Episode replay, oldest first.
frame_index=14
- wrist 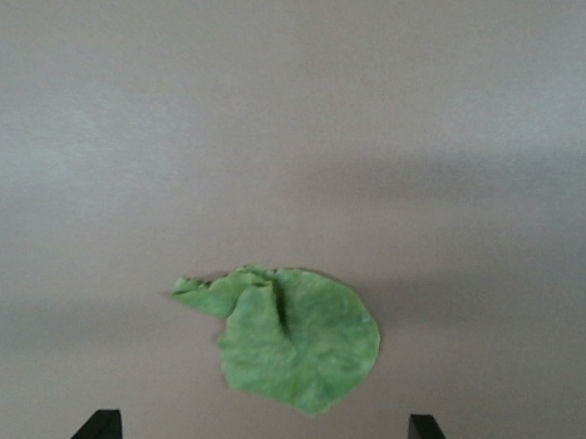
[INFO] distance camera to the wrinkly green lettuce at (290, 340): 13.5 inches.
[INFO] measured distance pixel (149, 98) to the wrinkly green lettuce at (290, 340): 7.5 inches.
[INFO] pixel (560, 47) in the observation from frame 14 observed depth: 13.0 inches.
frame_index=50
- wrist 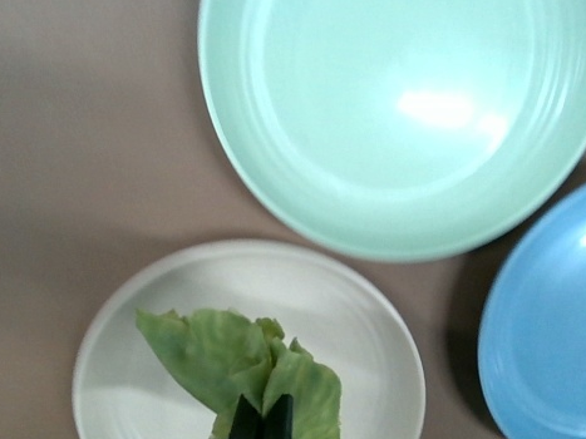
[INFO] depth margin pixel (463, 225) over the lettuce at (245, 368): 3.8 inches.
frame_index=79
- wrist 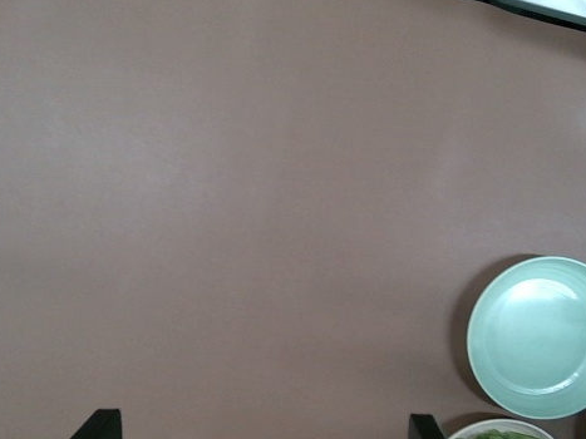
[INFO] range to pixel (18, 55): 22.6 inches.
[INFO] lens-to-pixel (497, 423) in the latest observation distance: 22.6 inches.
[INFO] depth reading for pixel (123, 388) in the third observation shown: 22.5 inches.
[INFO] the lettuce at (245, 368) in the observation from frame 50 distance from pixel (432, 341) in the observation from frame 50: 6.5 inches.
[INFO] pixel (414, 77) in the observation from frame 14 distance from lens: 13.0 inches.
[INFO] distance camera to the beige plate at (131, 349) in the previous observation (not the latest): 10.7 inches.
